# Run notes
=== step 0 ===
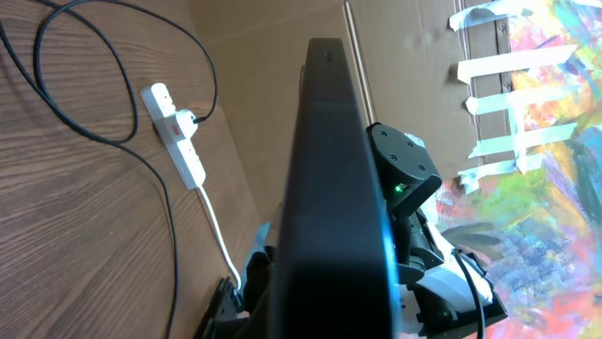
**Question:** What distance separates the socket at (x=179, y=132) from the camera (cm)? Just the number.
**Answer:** 53.7

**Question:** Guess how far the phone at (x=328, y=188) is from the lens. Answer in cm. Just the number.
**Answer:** 5.5

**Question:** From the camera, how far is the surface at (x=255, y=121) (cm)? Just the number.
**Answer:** 95.4

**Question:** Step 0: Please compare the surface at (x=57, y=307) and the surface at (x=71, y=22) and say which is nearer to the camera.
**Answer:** surface at (x=57, y=307)

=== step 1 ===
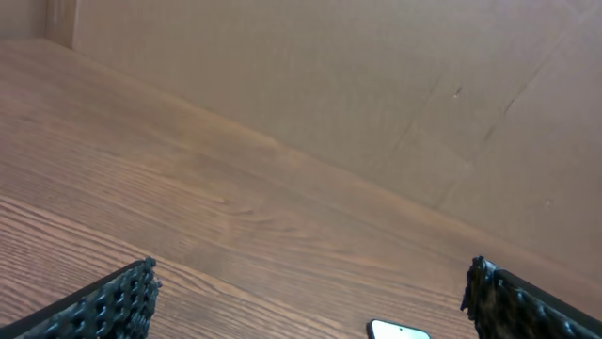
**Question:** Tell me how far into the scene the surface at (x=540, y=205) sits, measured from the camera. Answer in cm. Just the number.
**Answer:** 63.5

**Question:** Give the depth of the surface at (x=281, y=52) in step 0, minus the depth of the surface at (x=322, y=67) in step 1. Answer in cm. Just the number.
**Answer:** 31.4

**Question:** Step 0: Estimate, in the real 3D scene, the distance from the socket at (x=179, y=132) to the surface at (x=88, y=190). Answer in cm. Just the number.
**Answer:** 19.8

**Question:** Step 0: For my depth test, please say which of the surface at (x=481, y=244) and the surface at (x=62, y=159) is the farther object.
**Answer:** surface at (x=481, y=244)

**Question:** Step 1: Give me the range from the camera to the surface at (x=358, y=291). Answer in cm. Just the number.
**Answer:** 36.0

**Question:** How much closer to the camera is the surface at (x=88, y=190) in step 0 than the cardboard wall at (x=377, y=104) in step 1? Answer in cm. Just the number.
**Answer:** 22.3

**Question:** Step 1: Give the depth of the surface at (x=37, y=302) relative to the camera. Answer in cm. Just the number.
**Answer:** 22.0

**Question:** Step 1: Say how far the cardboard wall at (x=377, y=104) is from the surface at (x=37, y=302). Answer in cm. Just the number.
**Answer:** 54.7

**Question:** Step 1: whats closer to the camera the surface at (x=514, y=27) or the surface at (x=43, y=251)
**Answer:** surface at (x=43, y=251)

